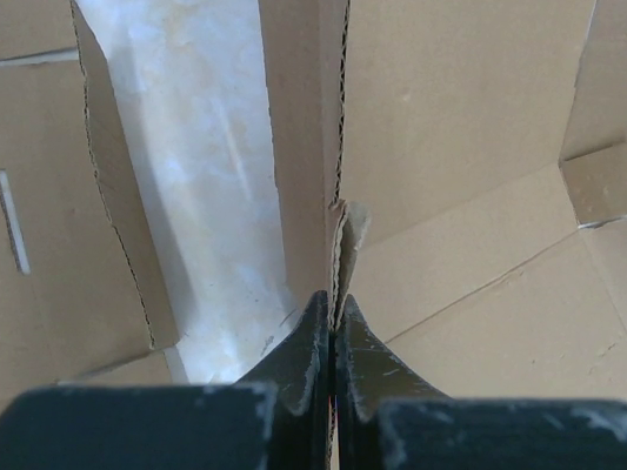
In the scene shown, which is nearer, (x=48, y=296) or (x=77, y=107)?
(x=48, y=296)

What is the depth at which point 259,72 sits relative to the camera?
12.48 inches

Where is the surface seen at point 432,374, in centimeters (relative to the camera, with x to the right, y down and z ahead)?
(7.9, 9.3, 29.9)

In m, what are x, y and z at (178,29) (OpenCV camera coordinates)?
(-0.088, -0.134, 0.307)

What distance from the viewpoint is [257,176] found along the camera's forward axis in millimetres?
301

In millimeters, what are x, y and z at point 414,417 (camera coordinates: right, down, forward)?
(7, 13, 32)

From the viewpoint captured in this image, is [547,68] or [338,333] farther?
[547,68]

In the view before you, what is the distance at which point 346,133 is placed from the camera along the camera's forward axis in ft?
0.79

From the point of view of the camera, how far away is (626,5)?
29.6cm

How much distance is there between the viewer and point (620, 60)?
0.31 metres

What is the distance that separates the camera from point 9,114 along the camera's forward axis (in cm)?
26.8

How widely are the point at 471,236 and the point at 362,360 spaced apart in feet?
0.84

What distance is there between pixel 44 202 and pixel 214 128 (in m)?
0.11

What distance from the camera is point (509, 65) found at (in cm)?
28.2

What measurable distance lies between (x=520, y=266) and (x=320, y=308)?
25.9cm

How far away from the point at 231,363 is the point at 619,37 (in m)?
0.34

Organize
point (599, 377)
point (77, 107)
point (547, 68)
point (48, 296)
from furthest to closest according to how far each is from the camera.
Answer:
point (599, 377) > point (547, 68) > point (77, 107) > point (48, 296)

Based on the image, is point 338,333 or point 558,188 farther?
point 558,188

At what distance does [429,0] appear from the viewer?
22.8cm

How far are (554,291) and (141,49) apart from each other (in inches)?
13.36

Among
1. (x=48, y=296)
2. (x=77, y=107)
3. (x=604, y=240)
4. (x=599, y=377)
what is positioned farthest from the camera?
(x=604, y=240)

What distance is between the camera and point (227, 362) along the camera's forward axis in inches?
10.68

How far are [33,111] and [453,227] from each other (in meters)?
0.27
